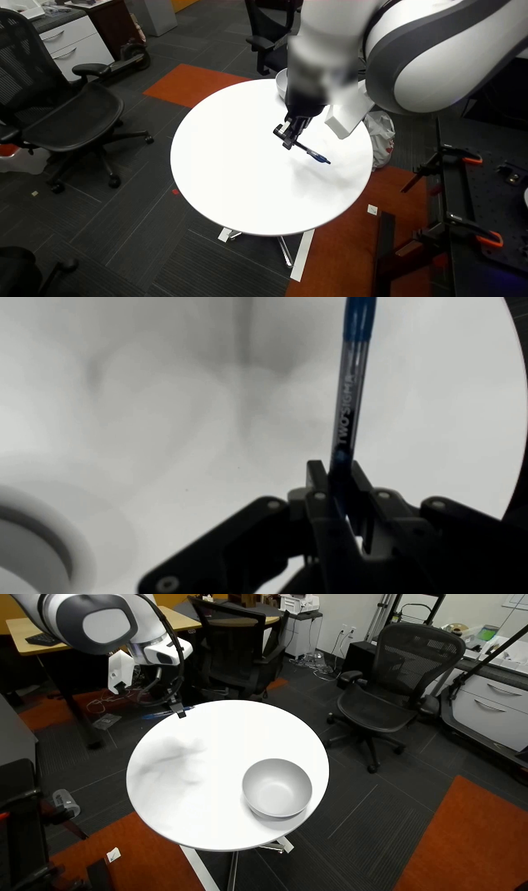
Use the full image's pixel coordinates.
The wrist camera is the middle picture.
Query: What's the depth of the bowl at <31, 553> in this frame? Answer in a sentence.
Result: That's 282 mm.
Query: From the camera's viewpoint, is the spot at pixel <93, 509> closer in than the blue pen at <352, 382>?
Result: No.
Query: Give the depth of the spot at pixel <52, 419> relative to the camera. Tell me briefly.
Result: Around 268 mm.
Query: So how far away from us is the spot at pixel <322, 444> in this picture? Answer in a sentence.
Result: It's roughly 288 mm from the lens.
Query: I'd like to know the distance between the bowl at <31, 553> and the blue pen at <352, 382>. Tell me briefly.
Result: Somewhere around 299 mm.
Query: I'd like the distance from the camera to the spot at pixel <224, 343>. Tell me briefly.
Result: Maybe 243 mm.
